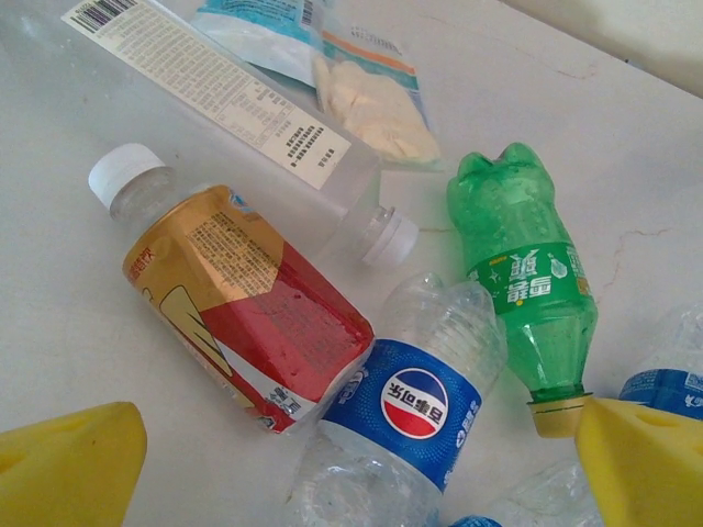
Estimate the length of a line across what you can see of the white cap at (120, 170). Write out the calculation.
Physical size ≈ 2.7 cm
Edges: (94, 191), (148, 150)
Size in the image = √((148 − 94)² + (191 − 150)²) = 68 px
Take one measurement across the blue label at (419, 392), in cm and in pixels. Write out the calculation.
Physical size ≈ 4.0 cm
Edges: (386, 448), (439, 361)
Size in the image = √((439 − 386)² + (448 − 361)²) = 102 px
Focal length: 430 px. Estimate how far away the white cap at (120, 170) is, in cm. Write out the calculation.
Depth = focal length × physical size ÷ size in the image = 430 × 2.7 ÷ 68 = 17.1 cm
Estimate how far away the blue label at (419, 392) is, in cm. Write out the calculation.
Depth = focal length × physical size ÷ size in the image = 430 × 4.0 ÷ 102 = 16.9 cm
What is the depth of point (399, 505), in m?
0.151
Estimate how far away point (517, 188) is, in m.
0.237
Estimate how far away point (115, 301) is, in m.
0.192
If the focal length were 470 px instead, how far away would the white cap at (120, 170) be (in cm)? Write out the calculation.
Depth = focal length × physical size ÷ size in the image = 470 × 2.7 ÷ 68 = 18.7 cm
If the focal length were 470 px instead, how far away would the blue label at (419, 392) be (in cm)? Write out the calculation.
Depth = focal length × physical size ÷ size in the image = 470 × 4.0 ÷ 102 = 18.4 cm
